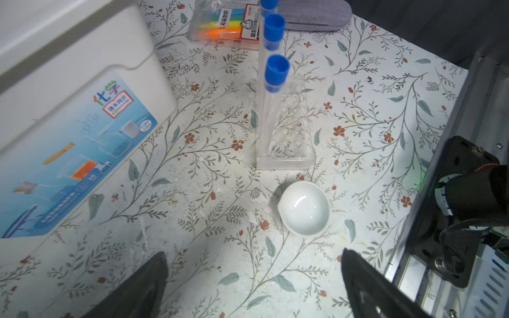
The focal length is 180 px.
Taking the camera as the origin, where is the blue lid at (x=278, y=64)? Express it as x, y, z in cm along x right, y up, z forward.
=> (1.5, 5.7, 11.6)
